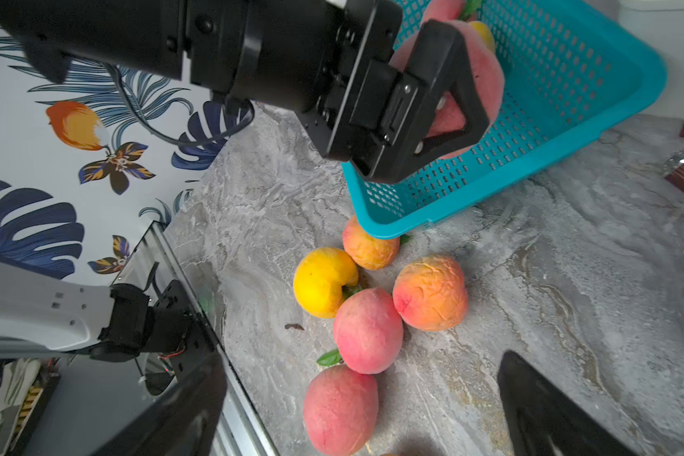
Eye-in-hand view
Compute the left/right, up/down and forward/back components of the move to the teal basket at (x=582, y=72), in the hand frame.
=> right 0.202 m; up 0.080 m; forward 0.226 m
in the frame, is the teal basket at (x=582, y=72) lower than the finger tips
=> no
